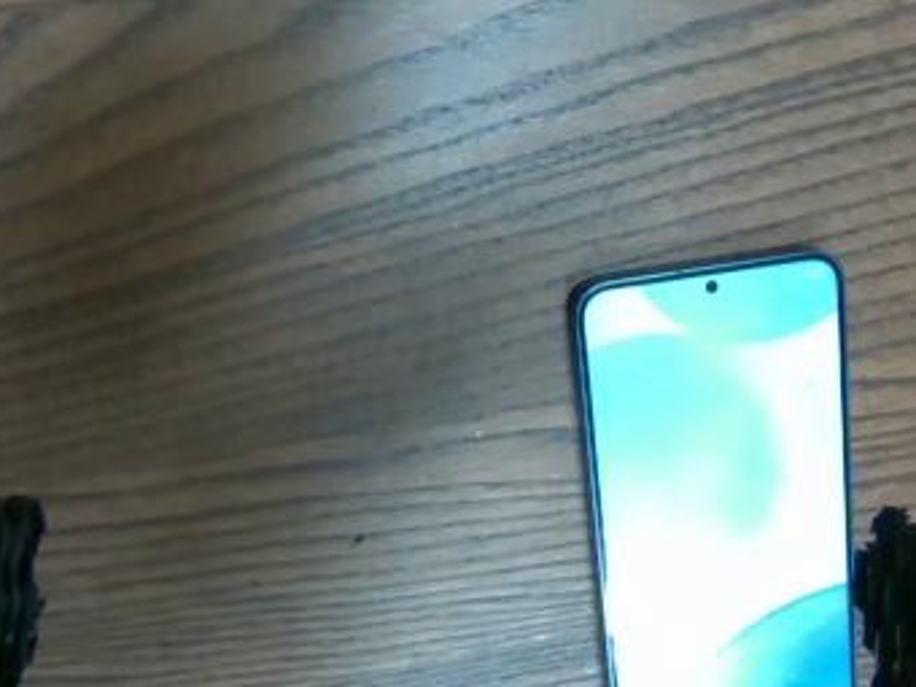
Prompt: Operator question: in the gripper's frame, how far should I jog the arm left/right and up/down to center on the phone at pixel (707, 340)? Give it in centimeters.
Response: Right 6.8 cm and down 5.4 cm.

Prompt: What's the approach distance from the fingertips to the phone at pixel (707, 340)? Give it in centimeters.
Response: 13.2 cm.

